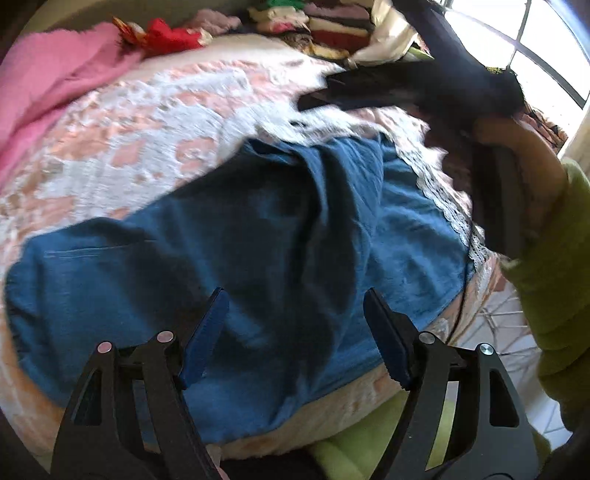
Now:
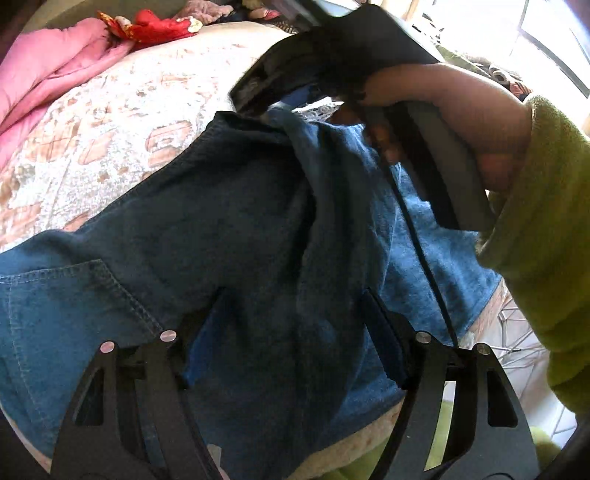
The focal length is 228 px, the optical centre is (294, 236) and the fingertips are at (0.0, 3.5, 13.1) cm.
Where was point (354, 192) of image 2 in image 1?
[347, 202]
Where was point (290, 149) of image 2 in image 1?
[297, 169]
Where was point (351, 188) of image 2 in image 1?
[345, 199]
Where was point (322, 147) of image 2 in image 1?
[324, 167]
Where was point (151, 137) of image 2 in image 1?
[179, 148]
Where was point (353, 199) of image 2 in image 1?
[346, 208]
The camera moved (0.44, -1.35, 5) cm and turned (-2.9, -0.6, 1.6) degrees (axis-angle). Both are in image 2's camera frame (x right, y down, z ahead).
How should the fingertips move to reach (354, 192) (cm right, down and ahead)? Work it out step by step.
Match in image 1: (347, 202)
Lens distortion: too large to triangulate
Depth by eye ≈ 13.8 cm
Right of the camera ≈ 3.8 cm
Down from the camera ≈ -2.7 cm
Offset = (right, down, depth) − fingertips = (3.8, -2.7, 13.8) − (0.0, 3.5, 13.1) = (3.8, -6.2, 0.7) cm
Would closing now pinch that exact spot? no
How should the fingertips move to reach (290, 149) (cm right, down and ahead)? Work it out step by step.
Match in image 1: (297, 169)
Lens distortion: small
Corrected for the turn = (297, 169) rotated by (2.9, 0.6, -1.6) degrees = (297, 156)
Shift in x = 297 − 290 = 7 px, too small to triangulate
Depth by eye ≈ 15.2 cm
Right of the camera ≈ -0.3 cm
Down from the camera ≈ -6.1 cm
Offset = (right, down, depth) − fingertips = (-0.3, -6.1, 15.2) − (0.0, 3.5, 13.1) = (-0.3, -9.6, 2.1) cm
Would closing now pinch that exact spot? no
